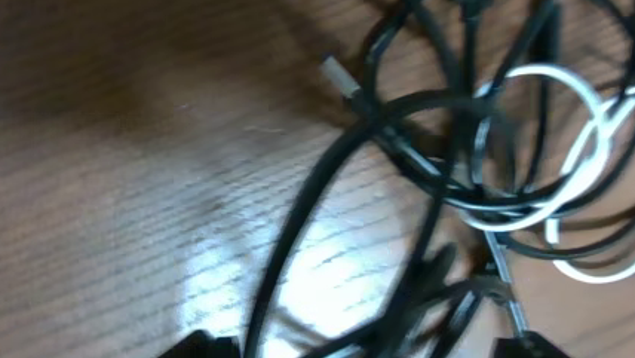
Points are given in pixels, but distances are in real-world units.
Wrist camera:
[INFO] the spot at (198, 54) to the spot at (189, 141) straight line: 26mm
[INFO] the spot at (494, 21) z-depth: 168mm
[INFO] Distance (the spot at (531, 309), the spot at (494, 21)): 123mm
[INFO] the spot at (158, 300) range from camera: 161mm
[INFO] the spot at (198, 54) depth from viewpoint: 147mm
